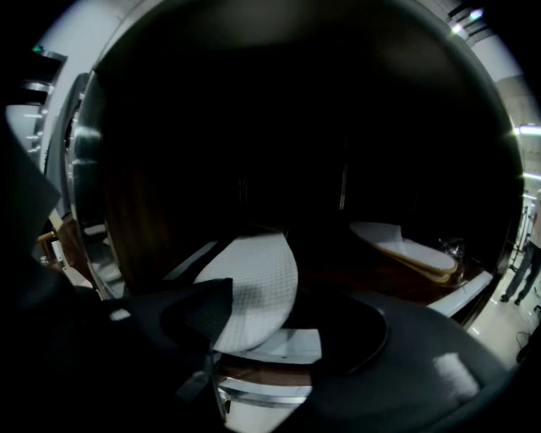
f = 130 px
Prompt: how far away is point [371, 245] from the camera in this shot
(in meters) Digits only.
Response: 0.212

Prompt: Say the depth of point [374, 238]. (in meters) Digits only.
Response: 0.221

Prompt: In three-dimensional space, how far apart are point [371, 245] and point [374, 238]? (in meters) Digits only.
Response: 0.021

